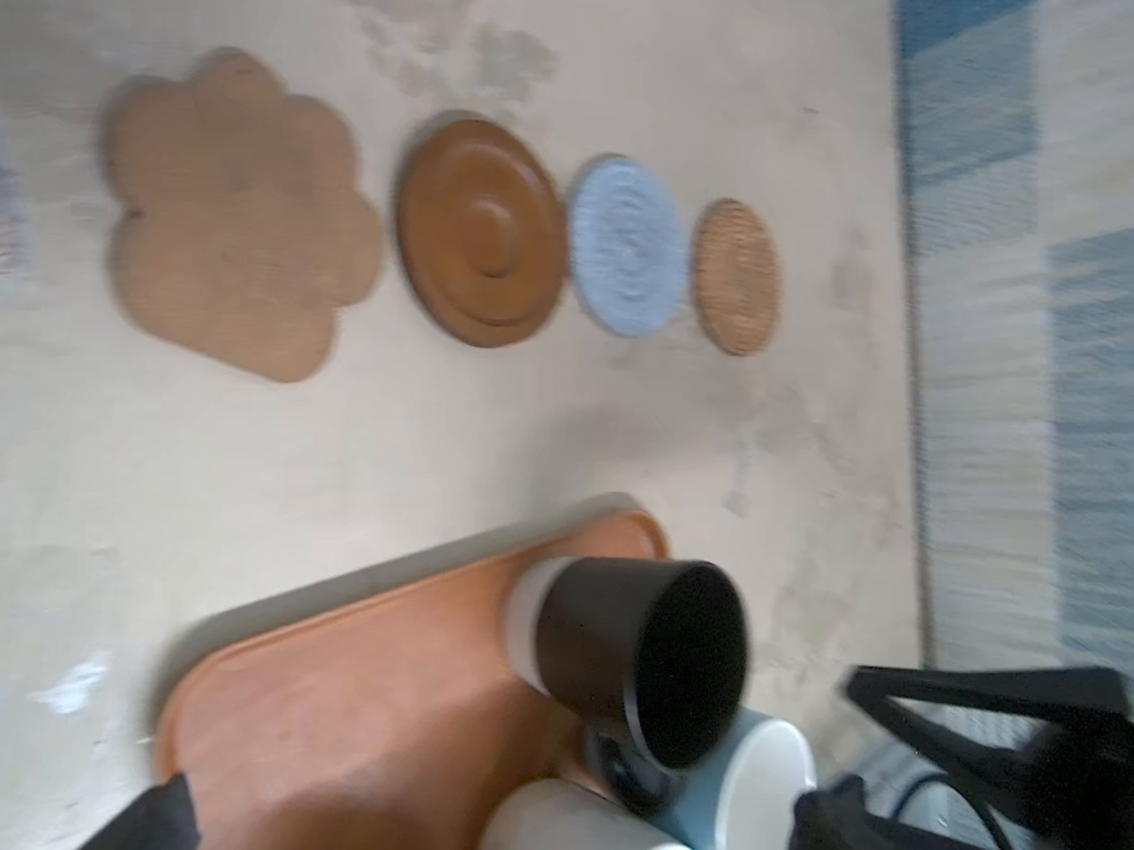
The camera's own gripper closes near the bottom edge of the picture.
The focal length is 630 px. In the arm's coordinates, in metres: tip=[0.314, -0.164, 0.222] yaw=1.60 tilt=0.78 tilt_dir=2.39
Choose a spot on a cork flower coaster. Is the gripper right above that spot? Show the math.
Cork flower coaster: pixel (250, 241)
Where the gripper would land: (195, 621)
Error right in the image ≈ 0.016 m
Error up in the image ≈ 0.151 m
Image right, in the arm's axes = (cos(yaw), sin(yaw)) = (cos(1.60), sin(1.60)) = (-0.029, 1.000)
Image up, in the arm's axes = (-sin(yaw), cos(yaw)) = (-1.000, -0.029)
Move = error right · image right + error up · image up = 0.016 · (-0.029, 1.000) + 0.151 · (-1.000, -0.029) = (-0.151, 0.012) m
New position = tip + move = (0.314, -0.164) + (-0.151, 0.012) = (0.163, -0.152) m
Length of the move = √((-0.151)² + 0.012²) = 0.151 m
Lined up (within 0.02 m)? 0.151 ≥ 0.02, so no
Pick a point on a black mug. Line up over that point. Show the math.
Black mug: pixel (628, 635)
Where the gripper would land: (195, 621)
Error right in the image ≈ 0.149 m
Error up in the image ≈ -0.006 m
Image right, in the arm's axes = (cos(yaw), sin(yaw)) = (cos(1.60), sin(1.60)) = (-0.029, 1.000)
Image up, in the arm's axes = (-sin(yaw), cos(yaw)) = (-1.000, -0.029)
Move = error right · image right + error up · image up = 0.149 · (-0.029, 1.000) + (-0.006) · (-1.000, -0.029) = (0.002, 0.149) m
New position = tip + move = (0.314, -0.164) + (0.002, 0.149) = (0.316, -0.015) m
Length of the move = √(0.002² + 0.149²) = 0.149 m
Lined up to begin with (within 0.02 m)? 0.149 ≥ 0.02, so no
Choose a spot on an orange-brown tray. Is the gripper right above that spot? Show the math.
Orange-brown tray: pixel (350, 737)
Where the gripper would land: (195, 621)
Error right in the image ≈ 0.068 m
Error up in the image ≈ -0.057 m
Image right, in the arm's axes = (cos(yaw), sin(yaw)) = (cos(1.60), sin(1.60)) = (-0.029, 1.000)
Image up, in the arm's axes = (-sin(yaw), cos(yaw)) = (-1.000, -0.029)
Move = error right · image right + error up · image up = 0.068 · (-0.029, 1.000) + (-0.057) · (-1.000, -0.029) = (0.055, 0.070) m
New position = tip + move = (0.314, -0.164) + (0.055, 0.070) = (0.369, -0.094) m
Length of the move = √(0.055² + 0.070²) = 0.089 m
Lined up (within 0.02 m)? 0.089 ≥ 0.02, so no
